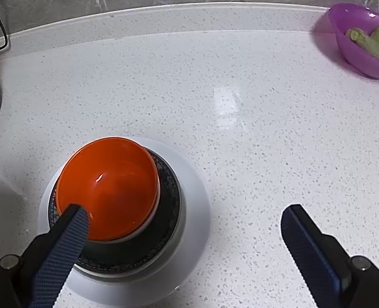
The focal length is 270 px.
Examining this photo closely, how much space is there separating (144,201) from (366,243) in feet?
0.905

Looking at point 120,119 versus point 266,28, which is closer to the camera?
point 120,119

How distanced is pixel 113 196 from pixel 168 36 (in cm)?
36.2

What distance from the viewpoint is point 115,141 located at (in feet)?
0.864

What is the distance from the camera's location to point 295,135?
0.359 m

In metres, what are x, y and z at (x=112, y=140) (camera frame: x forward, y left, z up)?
(0.263, 0.078, 0.013)

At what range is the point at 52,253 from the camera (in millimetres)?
81

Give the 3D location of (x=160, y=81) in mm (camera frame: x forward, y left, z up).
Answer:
(426, 47, 118)

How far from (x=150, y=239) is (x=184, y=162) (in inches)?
4.83

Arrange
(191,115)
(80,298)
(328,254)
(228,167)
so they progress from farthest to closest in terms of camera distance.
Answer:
(191,115), (228,167), (80,298), (328,254)

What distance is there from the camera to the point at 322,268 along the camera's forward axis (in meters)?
0.076

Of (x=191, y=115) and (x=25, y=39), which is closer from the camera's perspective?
(x=191, y=115)

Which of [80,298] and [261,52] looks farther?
[261,52]

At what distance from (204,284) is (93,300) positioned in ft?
0.394

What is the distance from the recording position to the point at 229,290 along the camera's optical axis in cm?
26.2

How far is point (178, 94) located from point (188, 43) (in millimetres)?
138

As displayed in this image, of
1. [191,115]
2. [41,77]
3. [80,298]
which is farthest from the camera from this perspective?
[41,77]

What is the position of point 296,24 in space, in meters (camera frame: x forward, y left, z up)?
(0.479, -0.227, 0.266)

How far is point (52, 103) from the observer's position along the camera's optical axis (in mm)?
416

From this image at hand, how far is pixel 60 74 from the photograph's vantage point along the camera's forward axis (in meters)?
0.455

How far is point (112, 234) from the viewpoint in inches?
9.15

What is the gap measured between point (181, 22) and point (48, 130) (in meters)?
0.321

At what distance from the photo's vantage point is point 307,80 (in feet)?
1.362
